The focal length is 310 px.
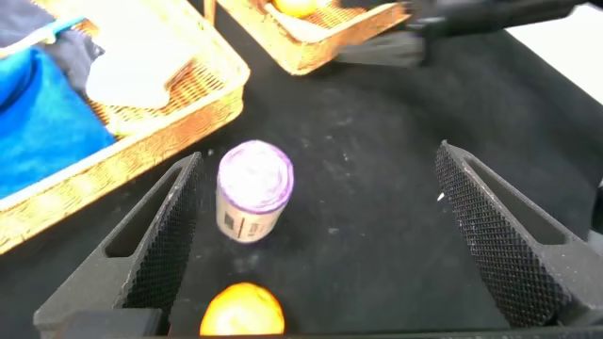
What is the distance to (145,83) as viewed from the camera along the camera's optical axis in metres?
0.341

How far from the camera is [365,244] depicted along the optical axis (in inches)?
14.28

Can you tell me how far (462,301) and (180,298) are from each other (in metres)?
0.318

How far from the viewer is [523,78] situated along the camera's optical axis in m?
0.599

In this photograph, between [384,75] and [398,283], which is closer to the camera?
[398,283]

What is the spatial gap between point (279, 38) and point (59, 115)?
0.924 ft

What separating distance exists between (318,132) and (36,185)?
1.009ft

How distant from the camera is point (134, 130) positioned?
13.24 inches

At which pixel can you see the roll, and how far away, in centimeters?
[254,188], 24.0 centimeters

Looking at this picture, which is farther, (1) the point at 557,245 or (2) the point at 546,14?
(2) the point at 546,14

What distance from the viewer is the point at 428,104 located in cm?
50.2

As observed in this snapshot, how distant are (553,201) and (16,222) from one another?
2.206 feet

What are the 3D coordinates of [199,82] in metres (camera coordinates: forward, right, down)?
(0.397, -0.126, -0.112)

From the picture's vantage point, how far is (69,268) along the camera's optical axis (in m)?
0.280

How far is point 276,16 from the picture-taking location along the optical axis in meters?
0.410

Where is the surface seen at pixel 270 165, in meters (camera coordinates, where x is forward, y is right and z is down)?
(0.252, -0.020, -0.003)

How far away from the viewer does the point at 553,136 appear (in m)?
0.539

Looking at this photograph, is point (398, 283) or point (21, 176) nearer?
point (21, 176)
